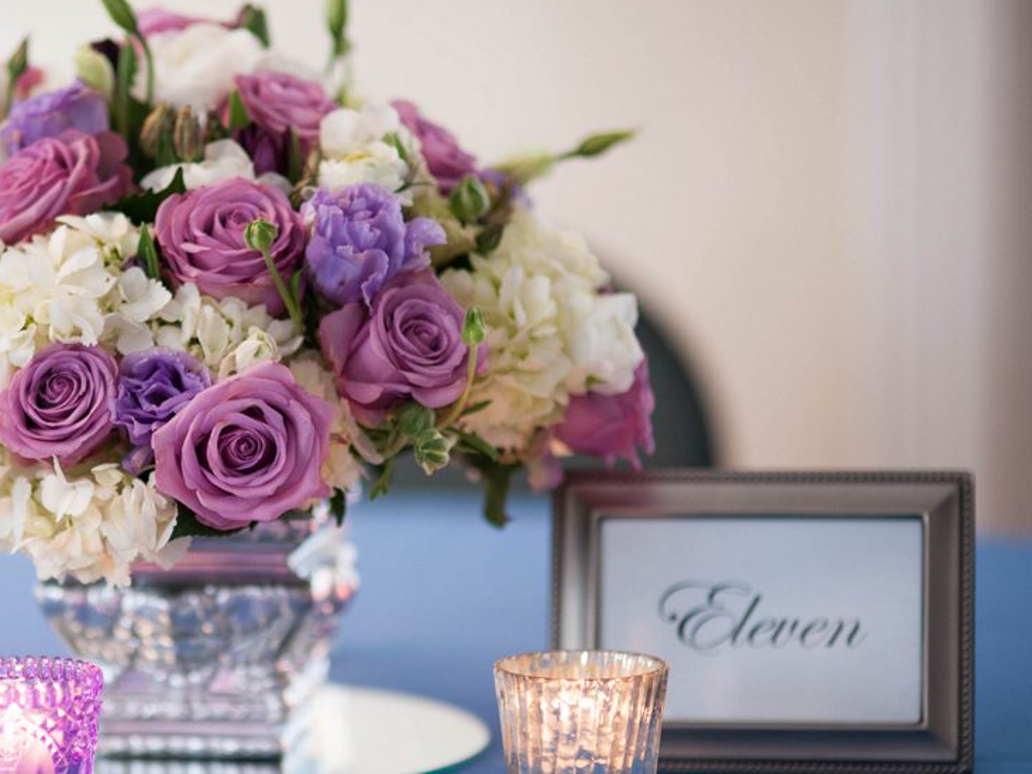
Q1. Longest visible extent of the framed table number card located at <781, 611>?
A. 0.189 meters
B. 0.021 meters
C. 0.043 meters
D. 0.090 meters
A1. A

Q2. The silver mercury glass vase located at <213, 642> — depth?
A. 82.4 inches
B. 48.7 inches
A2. B

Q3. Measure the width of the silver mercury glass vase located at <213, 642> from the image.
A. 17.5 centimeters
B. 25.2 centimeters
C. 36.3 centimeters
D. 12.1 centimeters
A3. D

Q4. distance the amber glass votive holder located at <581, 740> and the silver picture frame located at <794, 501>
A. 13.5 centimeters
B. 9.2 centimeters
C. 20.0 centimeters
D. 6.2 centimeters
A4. C

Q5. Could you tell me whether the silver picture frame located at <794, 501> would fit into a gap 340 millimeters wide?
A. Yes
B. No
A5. A

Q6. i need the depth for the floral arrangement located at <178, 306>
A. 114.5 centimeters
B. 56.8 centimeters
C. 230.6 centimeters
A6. A

